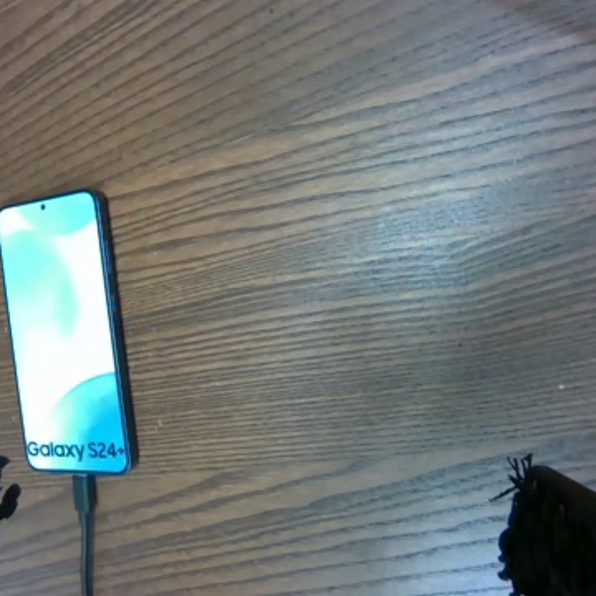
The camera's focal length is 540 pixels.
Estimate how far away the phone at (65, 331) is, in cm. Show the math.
Actual size ≈ 15.5 cm
Edge pixels: (49, 197), (83, 472)
Size in the image = √((83 − 49)² + (472 − 197)²) = 277 px
Distance from the camera = focal length × actual size / size in the image = 540 × 15.5 / 277 = 30.2 cm
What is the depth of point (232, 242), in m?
0.271
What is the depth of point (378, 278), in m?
0.247
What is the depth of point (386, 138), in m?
0.242
